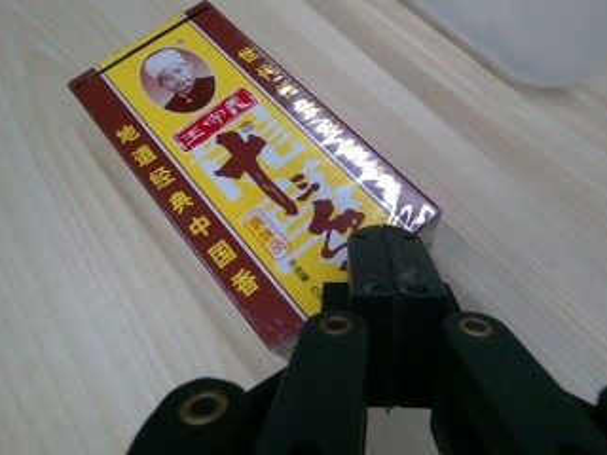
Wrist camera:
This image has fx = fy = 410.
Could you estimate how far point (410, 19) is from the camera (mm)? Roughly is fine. Around 172 mm
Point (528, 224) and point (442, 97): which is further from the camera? Point (442, 97)
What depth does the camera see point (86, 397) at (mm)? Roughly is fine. Around 129 mm
